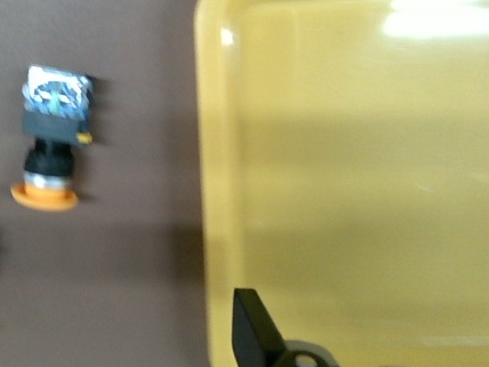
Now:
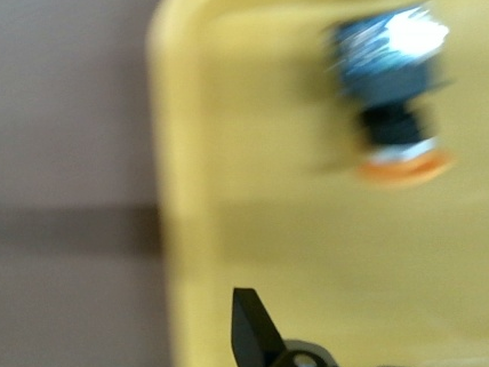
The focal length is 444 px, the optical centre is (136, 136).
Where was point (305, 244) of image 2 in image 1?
[325, 217]
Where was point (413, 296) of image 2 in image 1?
[429, 274]
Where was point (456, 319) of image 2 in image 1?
[472, 299]
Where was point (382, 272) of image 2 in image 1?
[398, 248]
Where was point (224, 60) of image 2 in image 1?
[253, 45]
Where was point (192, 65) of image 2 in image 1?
[224, 48]
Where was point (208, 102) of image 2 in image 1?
[238, 82]
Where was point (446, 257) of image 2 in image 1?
[460, 236]
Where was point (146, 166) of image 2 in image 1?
[181, 139]
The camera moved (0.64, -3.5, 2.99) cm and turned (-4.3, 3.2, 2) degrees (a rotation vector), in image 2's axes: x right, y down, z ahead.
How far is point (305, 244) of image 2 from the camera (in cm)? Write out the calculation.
Same point in image 1: (325, 217)
Lens distortion: small
Without the rotation = (325, 217) rotated by (4.3, -3.2, -2) degrees = (297, 176)
Parallax in y = 176 - 244 = -68 px
Pixels from centre = 176 - 136 = 40 px
Depth = (focal length × move down - pixels from centre × move ahead) / parallax = (444 × (-3.5) - 40 × 2.99) / (-68) = (-1554 - 119.6) / (-68) = -1673.6 / (-68) = 24.6 cm
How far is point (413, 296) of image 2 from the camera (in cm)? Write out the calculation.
Same point in image 1: (429, 274)
Lens distortion: small
Without the rotation = (429, 274) rotated by (4.3, -3.2, -2) degrees = (393, 225)
Parallax in y = 225 - 296 = -71 px
Pixels from centre = 225 - 136 = 89 px
Depth = (focal length × move down - pixels from centre × move ahead) / parallax = (444 × (-3.5) - 89 × 2.99) / (-71) = (-1554 - 266.11) / (-71) = -1820.11 / (-71) = 25.6 cm
